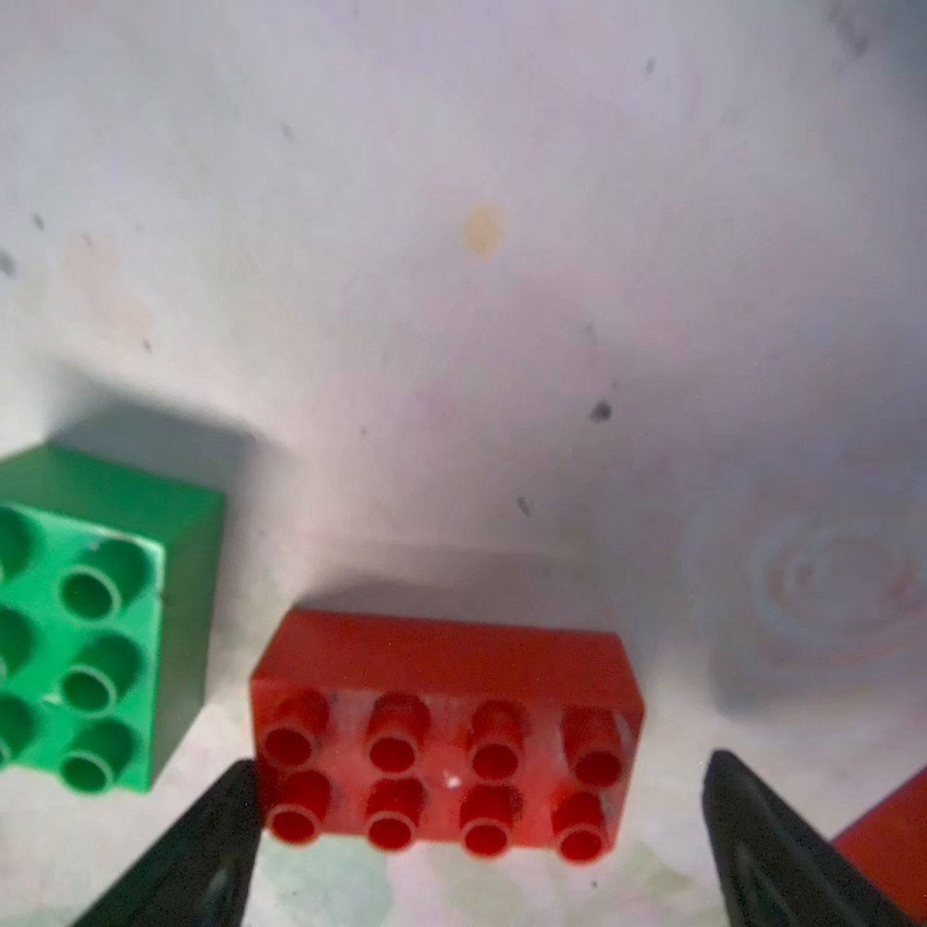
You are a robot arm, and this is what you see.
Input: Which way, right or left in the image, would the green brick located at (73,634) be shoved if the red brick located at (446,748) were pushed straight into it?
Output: Left
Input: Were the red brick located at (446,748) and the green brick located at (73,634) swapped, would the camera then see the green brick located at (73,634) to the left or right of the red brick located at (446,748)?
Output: Right
